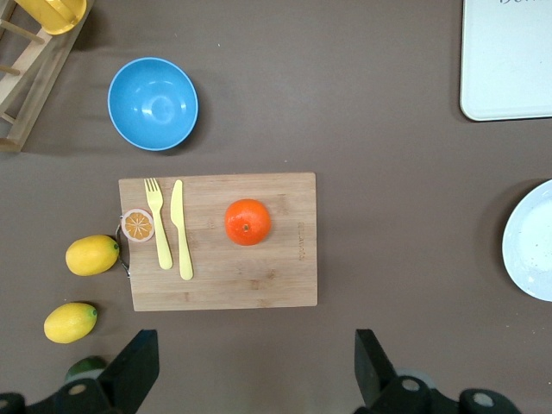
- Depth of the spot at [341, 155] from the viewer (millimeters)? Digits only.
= 565
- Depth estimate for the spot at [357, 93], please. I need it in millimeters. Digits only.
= 547
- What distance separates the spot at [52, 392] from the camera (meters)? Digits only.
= 0.633
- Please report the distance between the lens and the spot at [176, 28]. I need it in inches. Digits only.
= 20.8
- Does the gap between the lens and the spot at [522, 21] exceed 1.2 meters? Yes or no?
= no
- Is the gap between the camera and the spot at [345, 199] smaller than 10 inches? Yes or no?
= no
